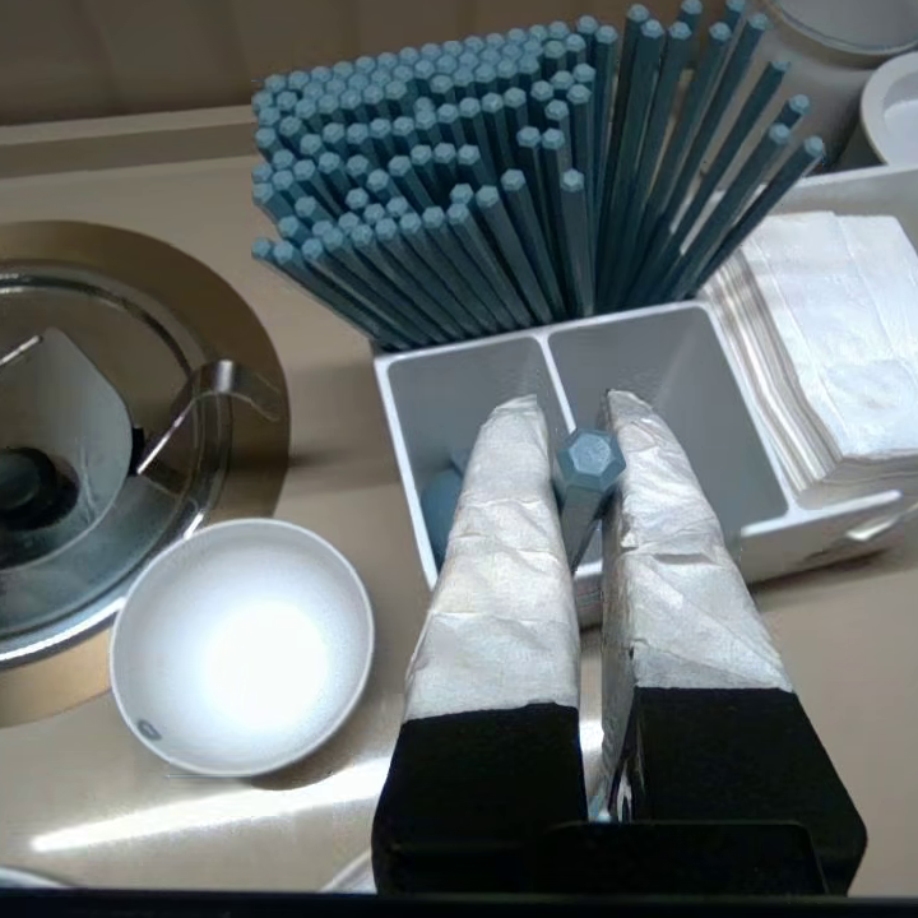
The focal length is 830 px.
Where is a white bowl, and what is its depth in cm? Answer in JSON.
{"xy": [244, 629], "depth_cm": 39.3}
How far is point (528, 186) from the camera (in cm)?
27.6
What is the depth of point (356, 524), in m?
0.45
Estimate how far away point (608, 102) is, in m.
0.28
